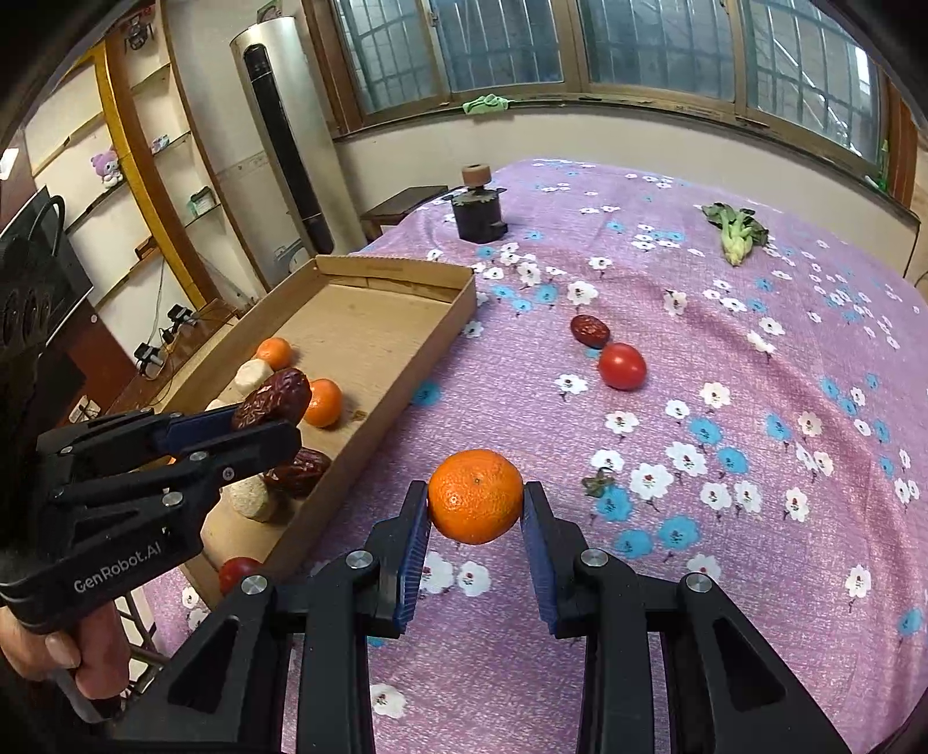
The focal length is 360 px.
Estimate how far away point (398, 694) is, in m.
0.125
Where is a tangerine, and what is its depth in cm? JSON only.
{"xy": [476, 496], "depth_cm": 10.6}
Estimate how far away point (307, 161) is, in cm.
137.3
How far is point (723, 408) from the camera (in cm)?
19.5
